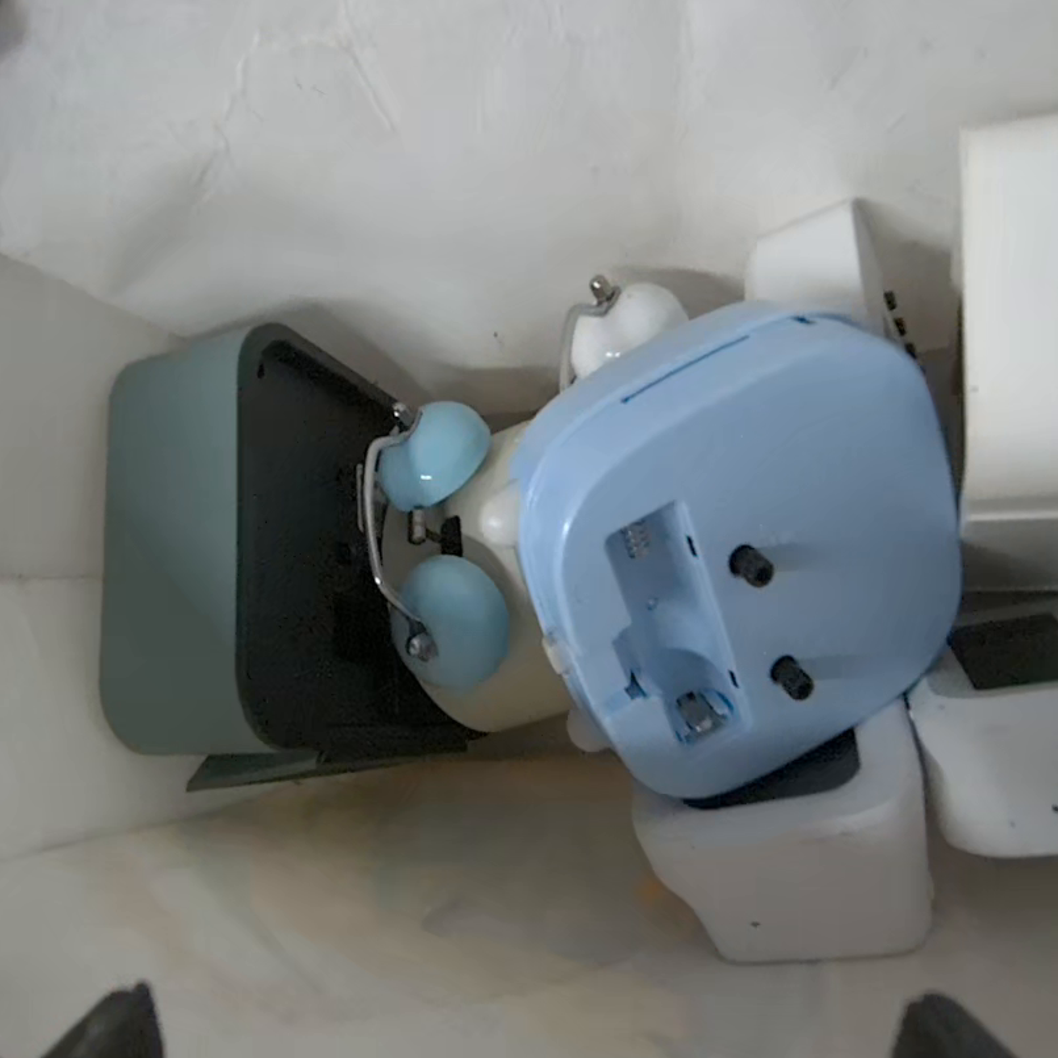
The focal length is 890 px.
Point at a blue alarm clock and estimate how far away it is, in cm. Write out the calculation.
Pixel: (747, 536)
Opposite edges: (657, 335), (833, 741)
Size in pixels = √((833 − 657)² + (741 − 335)²) = 443 px
Physical size ≈ 9.0 cm
Distance from the camera = focal length × physical size / size in pixels = 890 × 9.0 / 443 = 18.1 cm
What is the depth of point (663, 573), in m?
0.18
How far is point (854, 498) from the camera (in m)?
0.18
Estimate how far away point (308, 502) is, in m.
0.22
